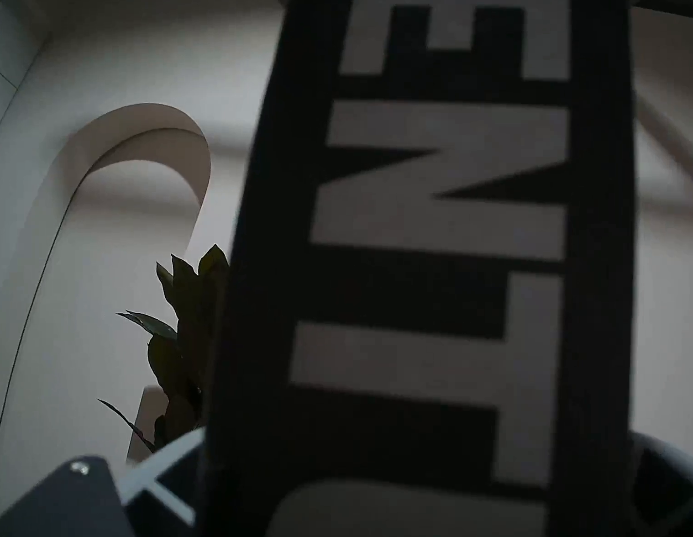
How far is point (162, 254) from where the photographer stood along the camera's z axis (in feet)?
6.071

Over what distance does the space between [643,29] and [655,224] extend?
3.052 feet

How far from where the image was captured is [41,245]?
6.287 feet

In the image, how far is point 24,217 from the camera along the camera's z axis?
5.957 ft

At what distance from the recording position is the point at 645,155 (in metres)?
1.408

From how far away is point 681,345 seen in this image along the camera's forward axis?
46.43 inches

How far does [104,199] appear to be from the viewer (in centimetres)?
200.5

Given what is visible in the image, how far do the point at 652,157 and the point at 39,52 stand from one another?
2814 mm

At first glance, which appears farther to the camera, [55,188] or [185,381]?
[55,188]

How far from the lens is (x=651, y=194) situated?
4.449 ft

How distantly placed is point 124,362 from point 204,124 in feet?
3.140

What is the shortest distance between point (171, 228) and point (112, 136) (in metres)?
0.564

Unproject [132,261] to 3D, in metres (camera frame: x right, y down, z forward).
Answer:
(-0.869, -0.029, 1.867)

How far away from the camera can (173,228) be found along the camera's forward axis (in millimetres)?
1882

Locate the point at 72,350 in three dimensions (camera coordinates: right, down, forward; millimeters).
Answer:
(-1091, 320, 1786)

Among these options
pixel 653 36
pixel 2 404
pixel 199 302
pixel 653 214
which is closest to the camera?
pixel 199 302

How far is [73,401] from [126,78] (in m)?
1.352

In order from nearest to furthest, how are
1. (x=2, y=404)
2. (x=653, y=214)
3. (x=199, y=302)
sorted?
(x=199, y=302) < (x=653, y=214) < (x=2, y=404)

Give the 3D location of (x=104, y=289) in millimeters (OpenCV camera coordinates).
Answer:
(-981, 83, 1849)

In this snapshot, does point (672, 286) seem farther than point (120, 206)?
No

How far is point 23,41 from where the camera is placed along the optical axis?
200.4 cm

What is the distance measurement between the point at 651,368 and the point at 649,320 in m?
0.153

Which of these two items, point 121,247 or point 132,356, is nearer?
point 132,356
